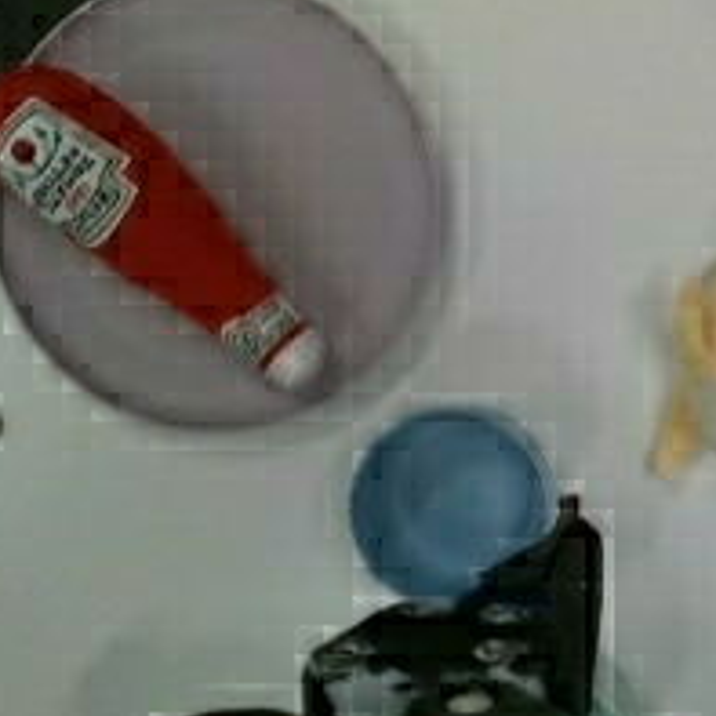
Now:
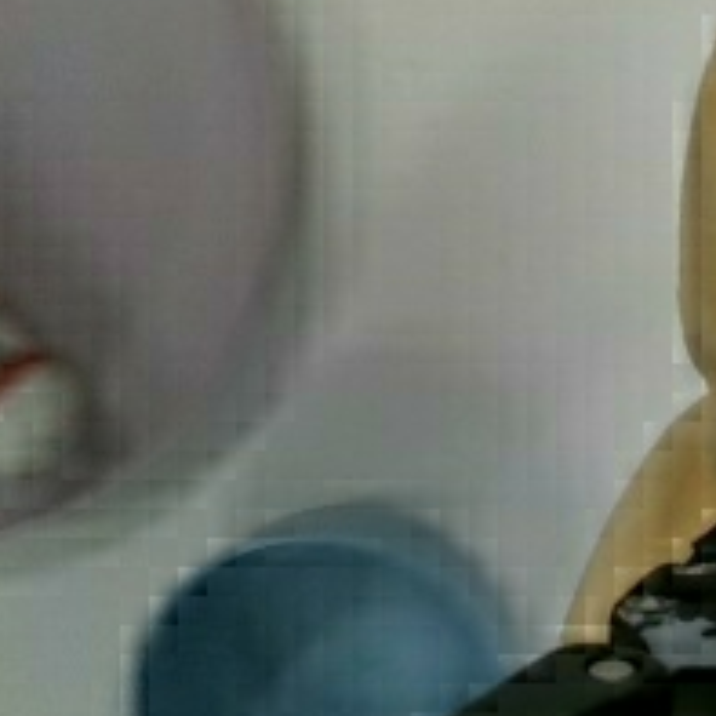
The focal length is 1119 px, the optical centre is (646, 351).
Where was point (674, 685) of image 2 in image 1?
on the gripper
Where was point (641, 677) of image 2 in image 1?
on the gripper
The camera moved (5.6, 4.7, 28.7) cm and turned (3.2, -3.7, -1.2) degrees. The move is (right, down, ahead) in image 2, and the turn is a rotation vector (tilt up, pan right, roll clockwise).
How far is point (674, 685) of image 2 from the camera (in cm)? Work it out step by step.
Match in image 1: it moves with the camera, so can't triangulate
Depth by eye ≈ 11.4 cm
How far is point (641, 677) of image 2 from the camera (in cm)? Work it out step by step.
Match in image 1: it moves with the camera, so can't triangulate
Depth by eye ≈ 10.7 cm
